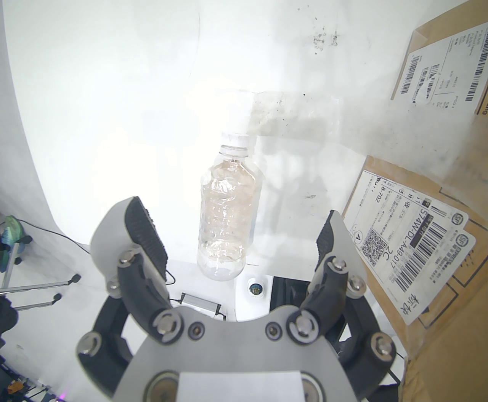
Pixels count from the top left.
Suppose the arm on whichever side of the frame is closer handles the white label near (410,239). Is that the left-side arm?
No
Panning which way, left or right, would carry the white label near (410,239) out of view before it ever reaches the centre?
Left
